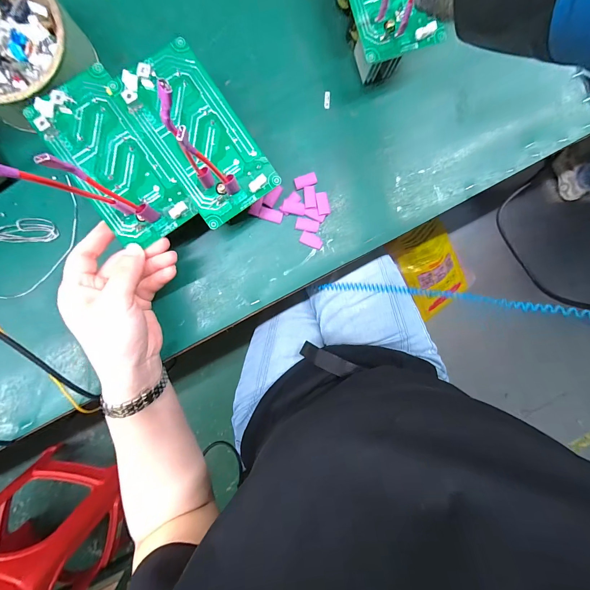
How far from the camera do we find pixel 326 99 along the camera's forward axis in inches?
12.19

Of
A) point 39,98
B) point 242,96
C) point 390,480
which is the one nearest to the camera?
point 390,480

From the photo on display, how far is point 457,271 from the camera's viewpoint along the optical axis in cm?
88.3

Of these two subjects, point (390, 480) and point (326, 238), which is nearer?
point (390, 480)

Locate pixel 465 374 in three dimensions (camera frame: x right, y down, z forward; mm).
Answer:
(708, 331, 1165)

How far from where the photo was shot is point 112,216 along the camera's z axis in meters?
0.250

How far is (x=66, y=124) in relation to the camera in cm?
24.8

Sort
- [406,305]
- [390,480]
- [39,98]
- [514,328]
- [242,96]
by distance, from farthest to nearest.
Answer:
[514,328], [406,305], [242,96], [39,98], [390,480]

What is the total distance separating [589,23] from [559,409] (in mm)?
1480

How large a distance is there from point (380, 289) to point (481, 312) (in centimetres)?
85.5

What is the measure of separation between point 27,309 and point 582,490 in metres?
0.505

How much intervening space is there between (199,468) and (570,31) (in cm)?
43.6

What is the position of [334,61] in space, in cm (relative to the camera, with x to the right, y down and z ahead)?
(4.3, -25.7, 30.8)

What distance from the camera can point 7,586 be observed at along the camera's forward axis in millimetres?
622

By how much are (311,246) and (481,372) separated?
3.859 ft

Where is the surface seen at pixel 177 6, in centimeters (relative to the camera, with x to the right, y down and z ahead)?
(-12.7, -31.2, 30.4)

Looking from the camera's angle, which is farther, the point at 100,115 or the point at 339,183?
the point at 339,183

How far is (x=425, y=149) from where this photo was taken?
316mm

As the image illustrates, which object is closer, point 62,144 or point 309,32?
point 62,144

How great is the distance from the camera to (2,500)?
2.729 ft

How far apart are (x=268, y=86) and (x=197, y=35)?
0.093 meters

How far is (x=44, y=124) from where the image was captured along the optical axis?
237mm

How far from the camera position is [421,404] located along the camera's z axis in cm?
23.7
